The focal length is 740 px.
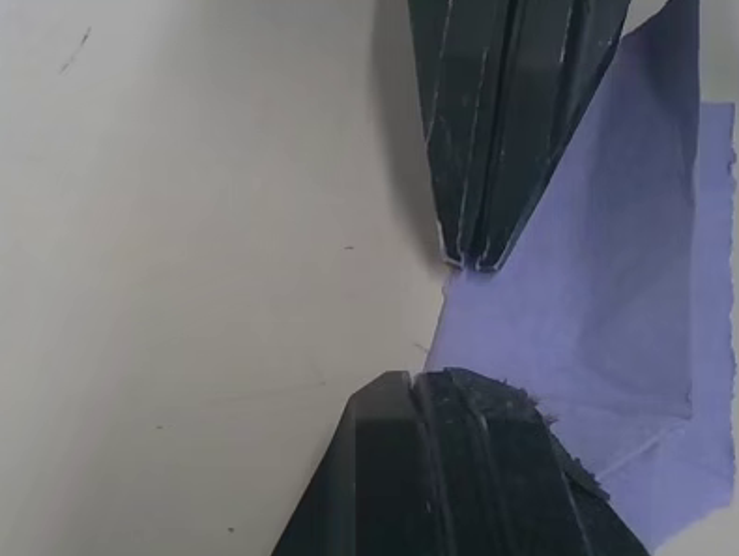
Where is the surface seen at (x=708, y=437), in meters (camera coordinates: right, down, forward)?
(0.047, 0.022, 0.100)

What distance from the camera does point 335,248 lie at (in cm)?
11.4

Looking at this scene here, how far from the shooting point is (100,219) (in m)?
0.114

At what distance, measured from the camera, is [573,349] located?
0.105m

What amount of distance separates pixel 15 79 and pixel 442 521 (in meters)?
0.111

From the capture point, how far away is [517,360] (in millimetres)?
104

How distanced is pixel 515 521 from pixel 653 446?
0.046 meters

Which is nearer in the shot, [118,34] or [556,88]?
[556,88]

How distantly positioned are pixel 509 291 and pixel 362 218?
26mm

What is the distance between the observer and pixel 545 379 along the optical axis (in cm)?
10.2

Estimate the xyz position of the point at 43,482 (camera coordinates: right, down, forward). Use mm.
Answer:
(-42, 26, 92)

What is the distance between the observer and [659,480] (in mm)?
96

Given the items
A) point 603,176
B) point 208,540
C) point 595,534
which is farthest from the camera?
point 603,176

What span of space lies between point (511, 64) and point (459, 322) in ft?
0.119

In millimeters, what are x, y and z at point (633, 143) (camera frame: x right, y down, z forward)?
(45, -23, 126)

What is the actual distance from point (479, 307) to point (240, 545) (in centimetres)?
4.7

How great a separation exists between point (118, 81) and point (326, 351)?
63 millimetres

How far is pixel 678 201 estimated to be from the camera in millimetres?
120

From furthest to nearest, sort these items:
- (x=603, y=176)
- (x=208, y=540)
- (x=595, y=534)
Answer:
1. (x=603, y=176)
2. (x=208, y=540)
3. (x=595, y=534)

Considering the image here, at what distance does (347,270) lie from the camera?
0.366 feet

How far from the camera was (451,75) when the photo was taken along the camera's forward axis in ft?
0.339

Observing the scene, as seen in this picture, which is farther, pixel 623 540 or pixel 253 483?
pixel 253 483

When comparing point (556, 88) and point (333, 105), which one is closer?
point (556, 88)
